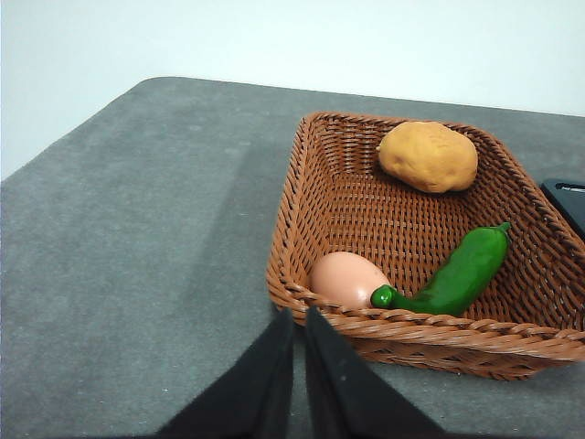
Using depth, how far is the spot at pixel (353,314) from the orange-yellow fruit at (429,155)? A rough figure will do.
8 in
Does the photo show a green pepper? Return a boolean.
true
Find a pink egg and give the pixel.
(347,279)
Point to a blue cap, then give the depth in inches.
I can't tell, because I don't see any blue cap.
